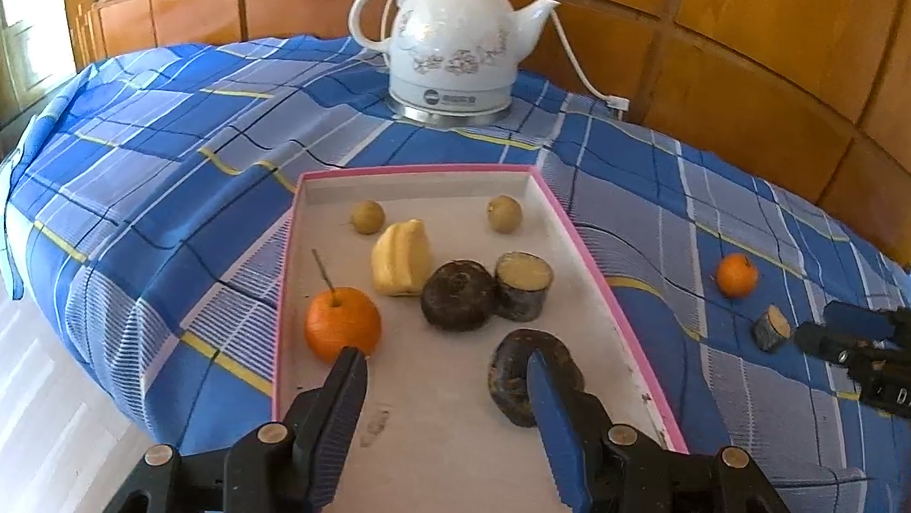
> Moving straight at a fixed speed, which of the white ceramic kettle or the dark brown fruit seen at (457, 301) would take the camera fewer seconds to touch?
the dark brown fruit
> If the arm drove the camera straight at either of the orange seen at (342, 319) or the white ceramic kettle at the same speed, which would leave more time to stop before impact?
the white ceramic kettle
